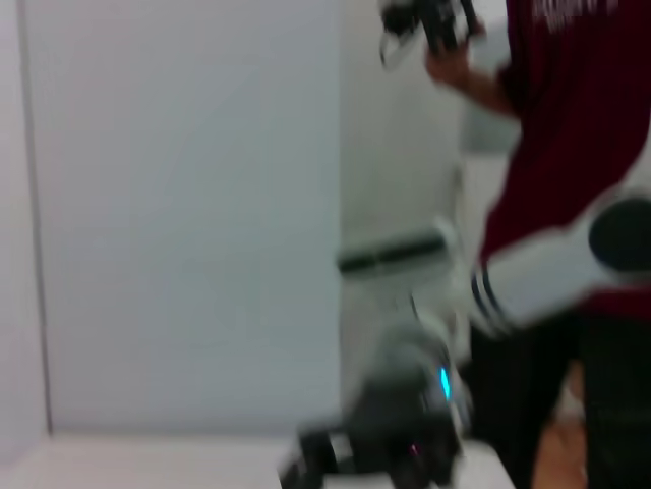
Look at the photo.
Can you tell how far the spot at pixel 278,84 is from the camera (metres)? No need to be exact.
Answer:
0.76 m
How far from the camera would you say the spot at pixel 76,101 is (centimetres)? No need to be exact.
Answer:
75 cm
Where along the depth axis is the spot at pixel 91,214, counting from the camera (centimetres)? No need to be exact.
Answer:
77 cm
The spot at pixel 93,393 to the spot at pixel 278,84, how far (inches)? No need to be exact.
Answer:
18 in
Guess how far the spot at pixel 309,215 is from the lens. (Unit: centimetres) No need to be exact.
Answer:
78 cm
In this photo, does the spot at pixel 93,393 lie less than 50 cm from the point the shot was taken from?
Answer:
nope
